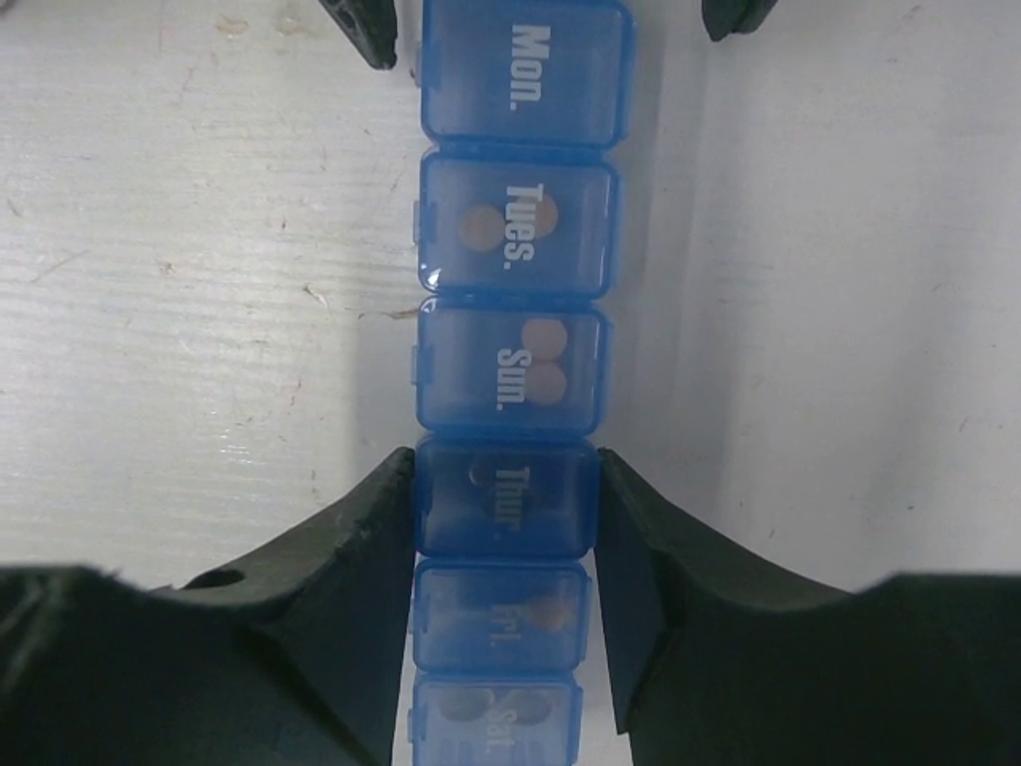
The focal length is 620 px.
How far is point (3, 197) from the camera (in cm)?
14.1
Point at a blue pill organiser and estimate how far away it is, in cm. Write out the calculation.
Location: (512, 71)
Endpoints: (420, 65), (629, 76)
Span in the image = sqrt((629 - 420)^2 + (76 - 65)^2) = 209 px
True span: about 3.9 cm
Depth = focal length * true span / span in the image = 620 * 3.9 / 209 = 11.6 cm
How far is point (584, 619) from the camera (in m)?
0.14
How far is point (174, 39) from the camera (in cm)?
13.4
